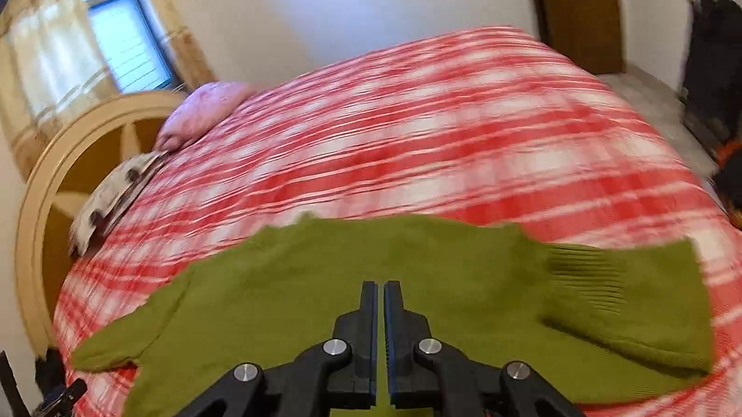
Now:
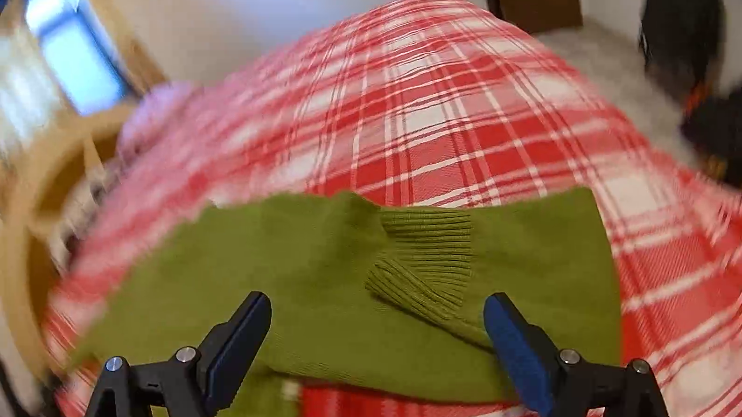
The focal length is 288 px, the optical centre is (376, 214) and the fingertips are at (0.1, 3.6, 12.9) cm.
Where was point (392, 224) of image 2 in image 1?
[557, 258]
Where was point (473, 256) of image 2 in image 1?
[623, 288]
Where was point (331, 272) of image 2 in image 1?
[500, 298]
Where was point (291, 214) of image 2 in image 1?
[440, 238]
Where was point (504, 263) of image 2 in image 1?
[643, 294]
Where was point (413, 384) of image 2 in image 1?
[587, 392]
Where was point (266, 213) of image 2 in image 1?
[402, 232]
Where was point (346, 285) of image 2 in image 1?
[518, 311]
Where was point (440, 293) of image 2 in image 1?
[604, 317]
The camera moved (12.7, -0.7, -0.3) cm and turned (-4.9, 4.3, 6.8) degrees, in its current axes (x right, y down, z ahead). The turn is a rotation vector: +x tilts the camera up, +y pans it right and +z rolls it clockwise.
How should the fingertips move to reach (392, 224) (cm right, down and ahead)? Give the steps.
In image 1: (557, 258)
Lens distortion: too large to triangulate
Depth by eye ≈ 22.5 cm
Right of the camera = (x - centre x) × depth / focal length = (392 - 376) × 22.5 / 288 = 1.2 cm
Down from the camera = (y - centre y) × depth / focal length = (224 - 214) × 22.5 / 288 = 0.8 cm
Offset = (right, down, depth) - fingertips = (1.2, 0.8, 22.5) - (0.1, 3.6, 12.9) = (1.1, -2.8, 9.6) cm
Would closing now pinch that exact spot? no
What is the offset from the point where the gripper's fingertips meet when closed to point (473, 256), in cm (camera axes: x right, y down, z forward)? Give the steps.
In image 1: (623, 288)
Lens distortion: too large to triangulate
Depth by eye ≈ 18.7 cm
Right of the camera ≈ 6.7 cm
Down from the camera ≈ 2.8 cm
Offset = (right, down, depth) - fingertips = (6.7, 2.8, 18.7) - (0.1, 3.6, 12.9) = (6.6, -0.8, 5.8) cm
Would closing now pinch that exact spot? no
